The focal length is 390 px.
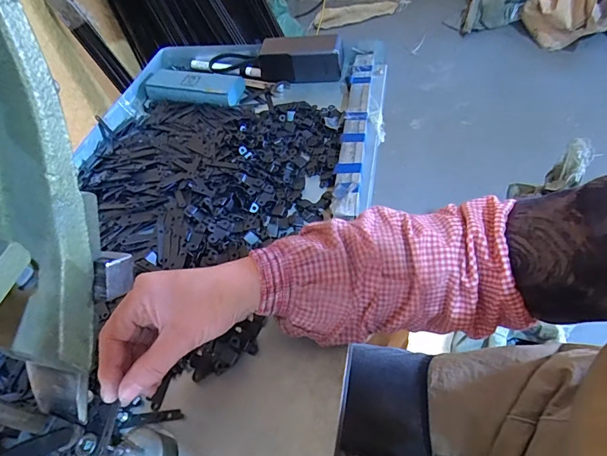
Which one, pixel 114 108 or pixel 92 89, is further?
pixel 92 89

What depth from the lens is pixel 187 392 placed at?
13.86 inches

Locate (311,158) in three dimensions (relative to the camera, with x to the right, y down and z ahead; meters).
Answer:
(0.010, -0.090, 0.507)

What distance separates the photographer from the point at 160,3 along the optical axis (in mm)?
1381

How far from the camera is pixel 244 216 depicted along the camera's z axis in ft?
1.479

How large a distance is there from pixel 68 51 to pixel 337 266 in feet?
4.761

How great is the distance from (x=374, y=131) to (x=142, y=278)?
1.212 feet

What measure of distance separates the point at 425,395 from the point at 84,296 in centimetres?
43.8

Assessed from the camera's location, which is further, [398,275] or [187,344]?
[398,275]

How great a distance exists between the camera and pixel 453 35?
2160 mm

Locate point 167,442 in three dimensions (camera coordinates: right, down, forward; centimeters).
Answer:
(-11.8, 18.6, 33.8)

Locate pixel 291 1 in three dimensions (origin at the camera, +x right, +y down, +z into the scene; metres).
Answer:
(-0.079, -1.433, 2.464)

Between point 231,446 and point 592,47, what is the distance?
2.425 metres

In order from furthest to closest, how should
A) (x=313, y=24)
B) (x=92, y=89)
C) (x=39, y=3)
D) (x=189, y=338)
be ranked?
(x=313, y=24) → (x=92, y=89) → (x=39, y=3) → (x=189, y=338)

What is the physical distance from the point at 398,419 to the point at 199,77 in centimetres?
57.9

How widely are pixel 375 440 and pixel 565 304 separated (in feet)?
1.061

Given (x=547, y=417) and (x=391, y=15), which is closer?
(x=547, y=417)

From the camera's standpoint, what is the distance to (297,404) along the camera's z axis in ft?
1.090

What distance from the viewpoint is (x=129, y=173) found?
50.5 centimetres

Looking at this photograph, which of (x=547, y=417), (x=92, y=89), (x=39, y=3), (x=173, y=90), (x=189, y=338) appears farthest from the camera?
(x=92, y=89)

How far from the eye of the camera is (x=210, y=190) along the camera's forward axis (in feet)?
1.582

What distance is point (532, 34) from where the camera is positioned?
6.614 ft

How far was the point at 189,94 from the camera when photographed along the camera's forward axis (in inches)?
24.16
